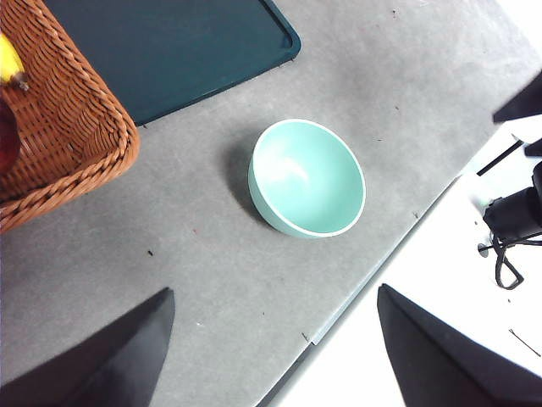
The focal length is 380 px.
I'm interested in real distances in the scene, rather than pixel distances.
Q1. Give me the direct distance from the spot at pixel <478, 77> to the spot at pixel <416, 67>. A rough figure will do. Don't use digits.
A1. six inches

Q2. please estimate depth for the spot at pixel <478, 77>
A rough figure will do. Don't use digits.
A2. twenty-seven inches

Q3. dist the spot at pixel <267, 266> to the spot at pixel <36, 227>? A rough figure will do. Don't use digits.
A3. eight inches

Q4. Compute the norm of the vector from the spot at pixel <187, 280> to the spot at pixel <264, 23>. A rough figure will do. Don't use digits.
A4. thirteen inches

